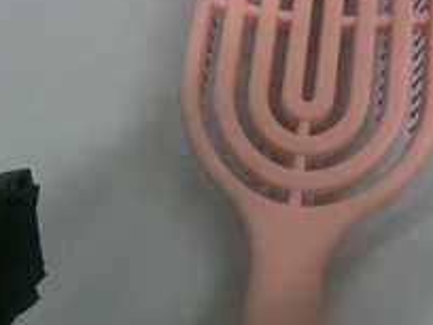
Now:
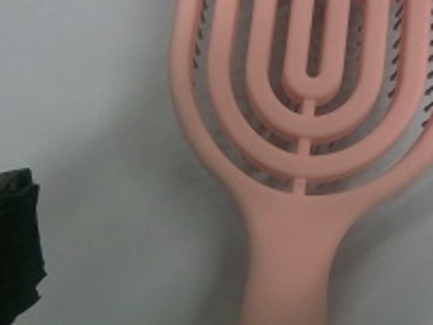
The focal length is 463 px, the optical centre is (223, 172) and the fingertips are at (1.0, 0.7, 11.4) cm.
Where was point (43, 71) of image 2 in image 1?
[63, 94]
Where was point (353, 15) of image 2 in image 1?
[343, 48]
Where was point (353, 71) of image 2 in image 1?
[344, 96]
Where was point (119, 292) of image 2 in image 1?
[126, 297]
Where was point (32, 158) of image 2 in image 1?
[49, 172]
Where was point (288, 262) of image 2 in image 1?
[285, 269]
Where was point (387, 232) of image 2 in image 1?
[376, 242]
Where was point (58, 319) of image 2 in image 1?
[65, 323]
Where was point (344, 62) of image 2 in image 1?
[336, 88]
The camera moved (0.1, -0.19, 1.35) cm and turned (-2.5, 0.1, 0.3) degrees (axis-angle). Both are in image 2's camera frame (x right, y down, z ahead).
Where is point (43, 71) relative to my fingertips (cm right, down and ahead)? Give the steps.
Match in image 1: (63, 94)
Lens distortion: small
With the camera's turn undone = (63, 94) rotated by (2.5, -0.1, -0.3) degrees = (60, 74)
Parallax in x = 60 - 43 = 17 px
Pixels from centre = 60 - 223 = -163 px
Depth = (focal length · move right - pixels from centre · move ahead) / parallax = (463 · 0.1 - (-163) · 1.35) / 17 = (46.3 - (-220.05)) / 17 = 266.35 / 17 = 15.7 cm
Right of the camera = (x - centre x) · depth / focal length = (43 - 223) · 15.7 / 463 = -6.1 cm
Down from the camera = (y - centre y) · depth / focal length = (71 - 172) · 15.7 / 463 = -3.4 cm
Offset = (right, down, depth) - fingertips = (-6.1, -3.4, 15.7) - (1.0, 0.7, 11.4) = (-7.1, -4.1, 4.3) cm
If I closed now, would that point be between the fingertips? no
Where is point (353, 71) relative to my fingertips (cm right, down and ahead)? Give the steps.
Match in image 1: (344, 96)
Lens distortion: small
With the camera's turn undone = (344, 96) rotated by (2.5, -0.1, -0.3) degrees = (344, 74)
Parallax in x = 344 - 353 = -9 px, too small to triangulate
Depth by eye ≈ 12.0 cm
Right of the camera = (x - centre x) · depth / focal length = (353 - 223) · 12.0 / 463 = 3.4 cm
Down from the camera = (y - centre y) · depth / focal length = (71 - 172) · 12.0 / 463 = -2.6 cm
Offset = (right, down, depth) - fingertips = (3.4, -2.6, 12.0) - (1.0, 0.7, 11.4) = (2.4, -3.3, 0.6) cm
If I closed now, would that point be between the fingertips? no
